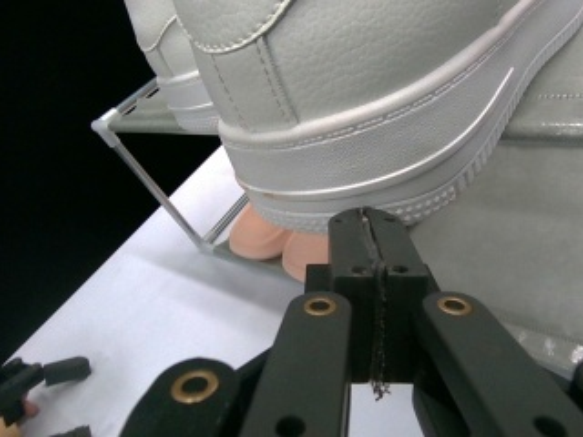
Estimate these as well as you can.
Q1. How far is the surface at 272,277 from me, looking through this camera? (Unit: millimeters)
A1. 422

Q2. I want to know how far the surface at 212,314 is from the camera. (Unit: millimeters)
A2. 423

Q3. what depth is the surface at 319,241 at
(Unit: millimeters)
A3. 373

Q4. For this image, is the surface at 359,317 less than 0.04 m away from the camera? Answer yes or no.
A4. no

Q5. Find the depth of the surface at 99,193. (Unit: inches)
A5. 47.8

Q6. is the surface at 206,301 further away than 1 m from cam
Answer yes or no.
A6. no

